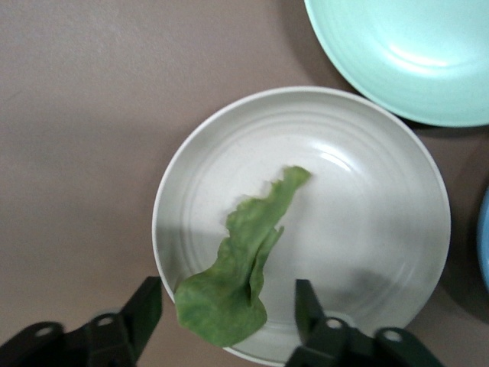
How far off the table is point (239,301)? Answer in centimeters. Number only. 3.4
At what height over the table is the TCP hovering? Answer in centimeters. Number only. 6.5
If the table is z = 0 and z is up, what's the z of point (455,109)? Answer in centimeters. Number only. 1.9
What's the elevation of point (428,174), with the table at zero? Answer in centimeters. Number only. 1.7
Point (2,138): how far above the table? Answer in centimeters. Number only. 0.0
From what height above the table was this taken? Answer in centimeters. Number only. 21.3
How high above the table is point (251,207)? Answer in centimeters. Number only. 1.6
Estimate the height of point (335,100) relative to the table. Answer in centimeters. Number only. 1.9
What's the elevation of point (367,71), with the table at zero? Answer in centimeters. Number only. 1.7
